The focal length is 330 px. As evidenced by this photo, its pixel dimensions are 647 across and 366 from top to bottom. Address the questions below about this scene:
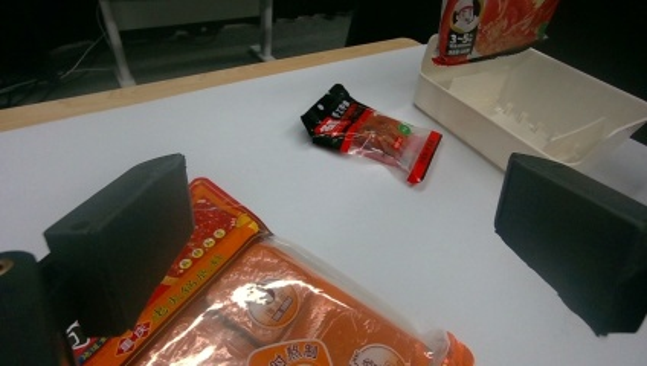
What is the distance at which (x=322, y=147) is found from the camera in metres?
0.375

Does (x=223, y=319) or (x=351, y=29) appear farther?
(x=351, y=29)

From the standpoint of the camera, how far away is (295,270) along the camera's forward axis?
242mm

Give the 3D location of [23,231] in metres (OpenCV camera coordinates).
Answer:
(-0.226, 0.037, 0.248)

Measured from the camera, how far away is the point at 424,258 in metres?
0.284

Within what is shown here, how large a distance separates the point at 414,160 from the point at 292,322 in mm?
221

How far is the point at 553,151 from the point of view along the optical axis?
1.139 feet

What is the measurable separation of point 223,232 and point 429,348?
172 millimetres

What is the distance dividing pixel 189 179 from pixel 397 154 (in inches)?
8.36

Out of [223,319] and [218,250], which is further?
[218,250]

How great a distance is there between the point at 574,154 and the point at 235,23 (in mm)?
2236

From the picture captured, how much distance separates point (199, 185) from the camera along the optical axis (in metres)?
0.289

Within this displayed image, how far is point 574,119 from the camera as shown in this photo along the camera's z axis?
0.413m

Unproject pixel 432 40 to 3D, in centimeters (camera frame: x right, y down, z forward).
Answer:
(14.3, -18.3, 42.4)

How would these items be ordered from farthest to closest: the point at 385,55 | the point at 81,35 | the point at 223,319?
the point at 81,35
the point at 385,55
the point at 223,319

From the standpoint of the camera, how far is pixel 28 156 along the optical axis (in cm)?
30.3

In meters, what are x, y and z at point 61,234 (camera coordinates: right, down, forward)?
(-0.043, 0.009, 0.055)

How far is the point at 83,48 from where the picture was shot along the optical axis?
5.643ft

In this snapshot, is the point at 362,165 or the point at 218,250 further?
the point at 362,165

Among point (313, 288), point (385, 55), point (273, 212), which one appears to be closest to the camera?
point (313, 288)

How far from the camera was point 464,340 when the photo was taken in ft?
0.775

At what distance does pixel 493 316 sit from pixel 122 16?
173.1 centimetres

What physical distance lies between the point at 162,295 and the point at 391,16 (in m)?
1.453
